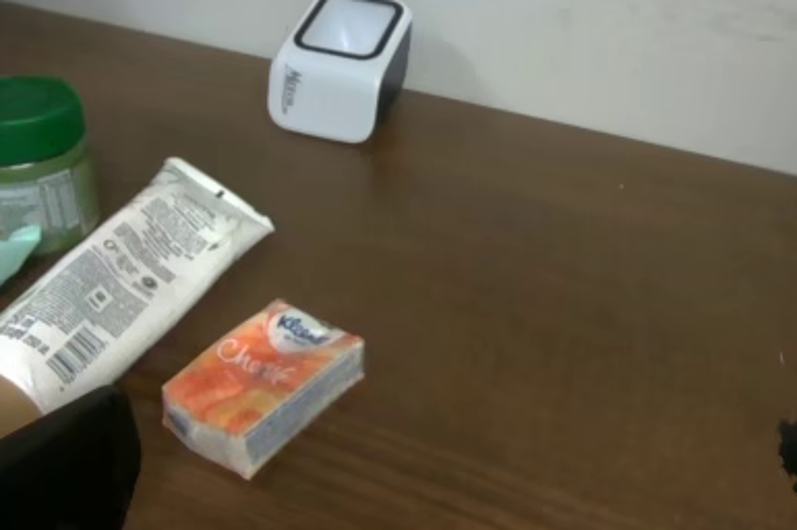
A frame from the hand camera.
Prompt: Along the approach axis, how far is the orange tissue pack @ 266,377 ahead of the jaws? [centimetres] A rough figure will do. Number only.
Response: 15

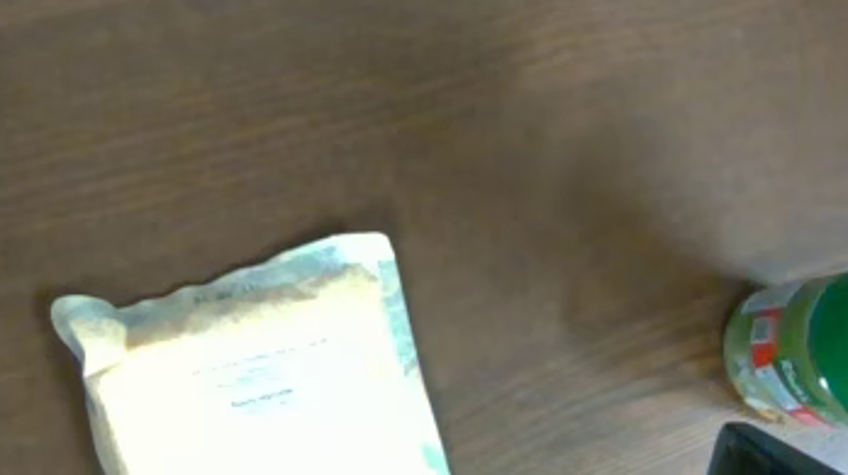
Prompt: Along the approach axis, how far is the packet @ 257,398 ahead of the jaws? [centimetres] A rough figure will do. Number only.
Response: 18

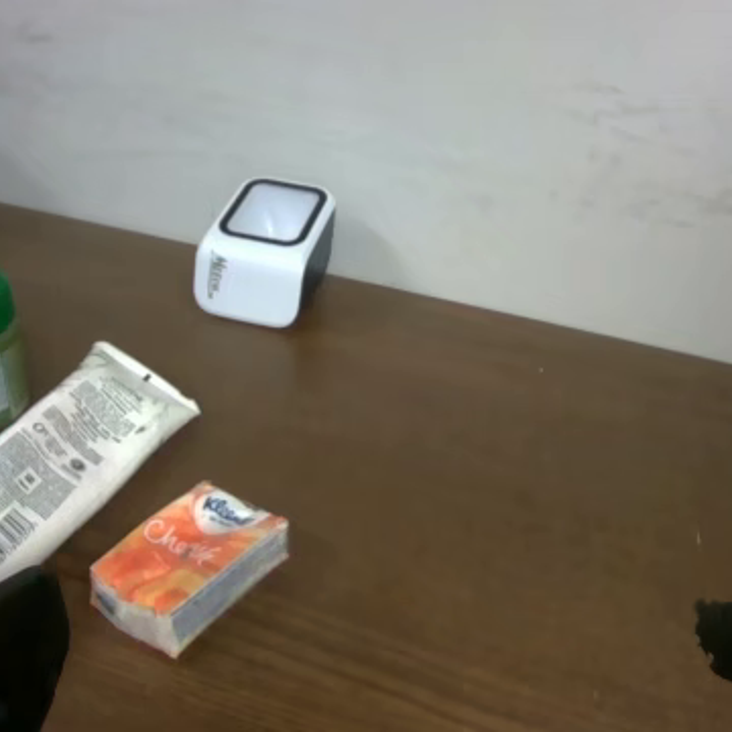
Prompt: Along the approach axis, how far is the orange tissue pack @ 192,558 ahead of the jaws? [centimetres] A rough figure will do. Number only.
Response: 15

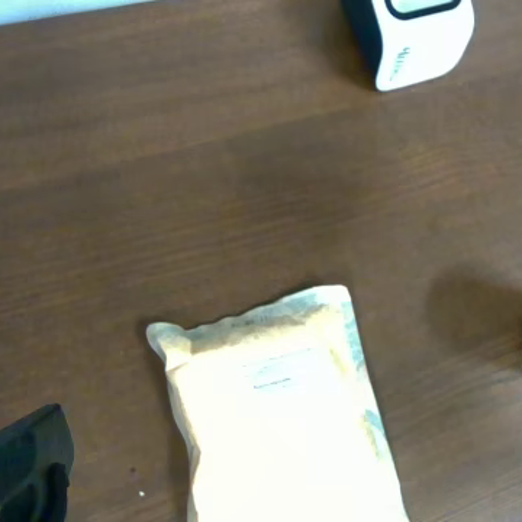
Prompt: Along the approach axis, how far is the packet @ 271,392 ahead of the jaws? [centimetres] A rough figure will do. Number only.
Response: 18

